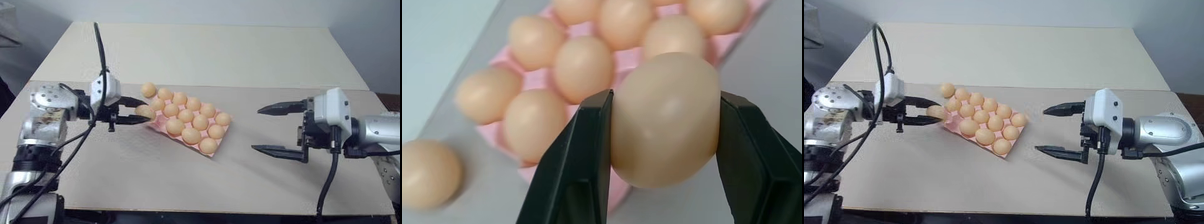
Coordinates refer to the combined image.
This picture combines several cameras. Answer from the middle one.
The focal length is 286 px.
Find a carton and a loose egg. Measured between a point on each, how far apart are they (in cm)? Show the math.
Carton: at (619, 59), depth ≈ 17.7 cm
Loose egg: at (430, 174), depth ≈ 16.7 cm
Gap in the image plane ≈ 13.2 cm
Depth gap = 17.7 - 16.7 = 1.0 cm
Total distance = √(gap in the image plane² + depth gap²) = √(13.2² + 1.0²) = 13.2 cm
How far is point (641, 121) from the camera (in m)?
0.085
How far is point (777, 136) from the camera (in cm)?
7.1
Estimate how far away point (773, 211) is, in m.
0.066
